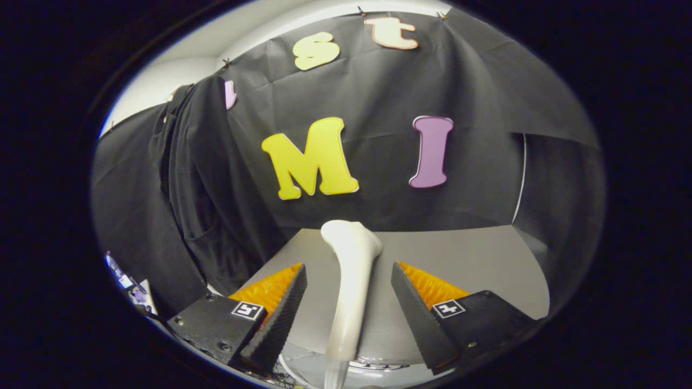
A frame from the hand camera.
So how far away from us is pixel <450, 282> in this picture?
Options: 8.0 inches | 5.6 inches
8.0 inches
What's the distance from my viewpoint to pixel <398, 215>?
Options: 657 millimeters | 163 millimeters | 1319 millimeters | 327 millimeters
657 millimeters
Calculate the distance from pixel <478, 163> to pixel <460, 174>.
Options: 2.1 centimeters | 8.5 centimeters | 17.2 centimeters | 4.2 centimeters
8.5 centimeters
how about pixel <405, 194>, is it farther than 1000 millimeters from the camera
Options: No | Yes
No
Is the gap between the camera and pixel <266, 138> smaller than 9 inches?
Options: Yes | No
No
